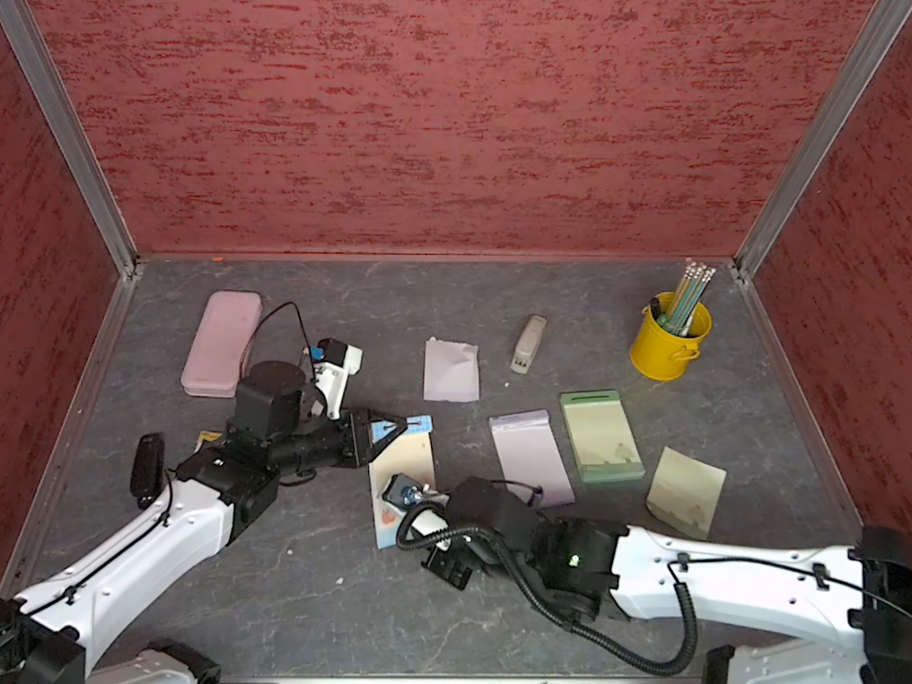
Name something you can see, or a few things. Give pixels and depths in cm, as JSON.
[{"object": "bundle of pencils", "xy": [694, 278], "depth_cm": 97.9}, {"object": "yellow pencil cup", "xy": [659, 354], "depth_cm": 101.8}]
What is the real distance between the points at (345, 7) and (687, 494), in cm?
84.0
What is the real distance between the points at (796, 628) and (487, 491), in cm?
25.5
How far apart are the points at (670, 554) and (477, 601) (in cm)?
37.9
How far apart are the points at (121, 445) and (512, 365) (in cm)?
62.5
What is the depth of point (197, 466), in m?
0.616
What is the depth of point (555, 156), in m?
1.085
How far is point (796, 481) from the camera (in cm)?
95.7
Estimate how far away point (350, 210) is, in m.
1.181
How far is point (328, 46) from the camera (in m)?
0.935
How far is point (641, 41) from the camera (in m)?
0.929
